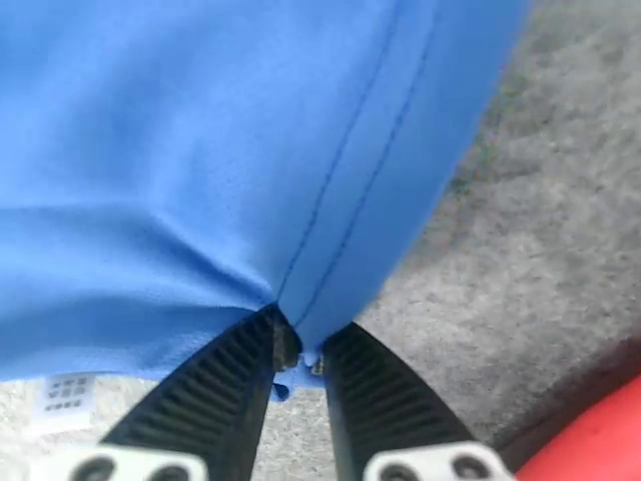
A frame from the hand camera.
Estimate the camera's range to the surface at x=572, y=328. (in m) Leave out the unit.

0.136

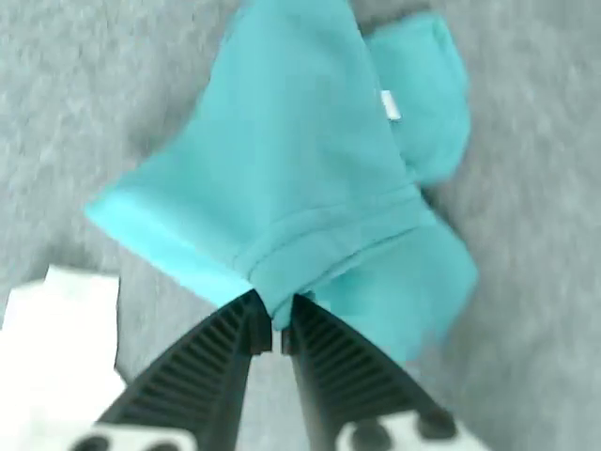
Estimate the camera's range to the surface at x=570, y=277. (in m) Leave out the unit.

0.226

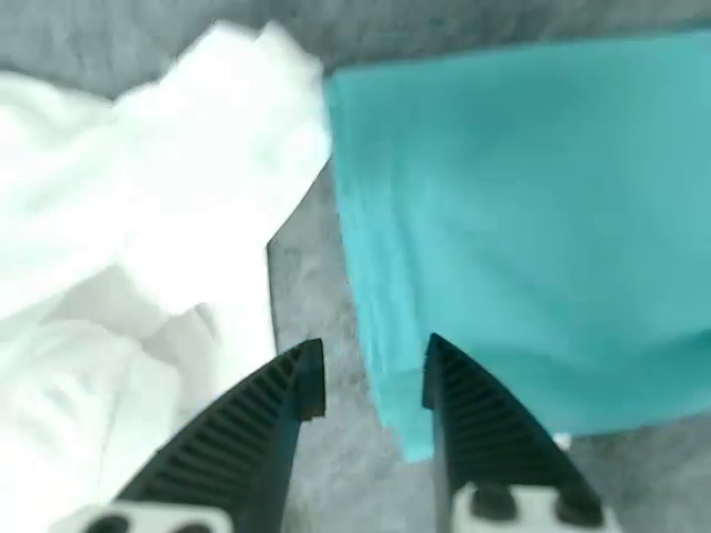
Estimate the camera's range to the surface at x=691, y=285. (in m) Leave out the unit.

0.194

